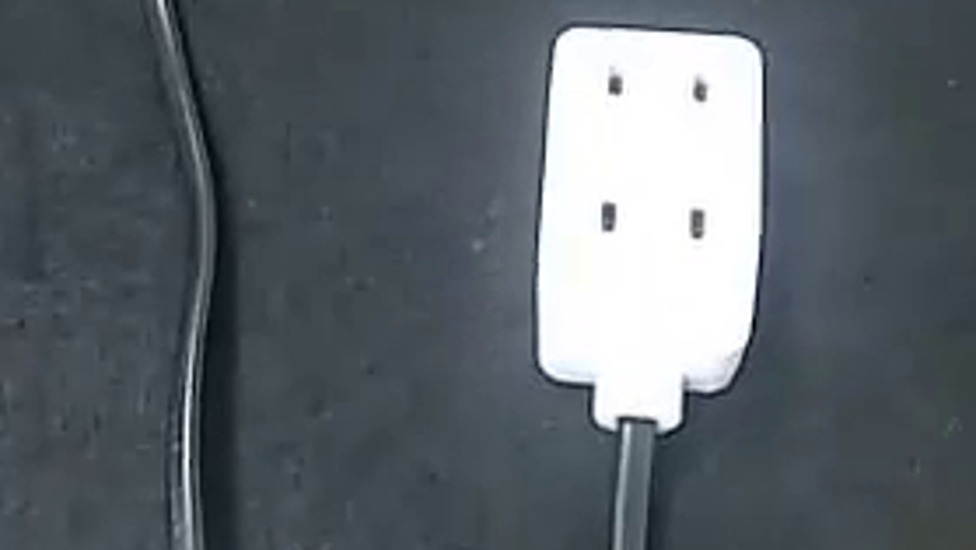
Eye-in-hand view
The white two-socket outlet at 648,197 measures 0.029 m across.
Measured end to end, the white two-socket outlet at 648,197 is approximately 0.053 m.
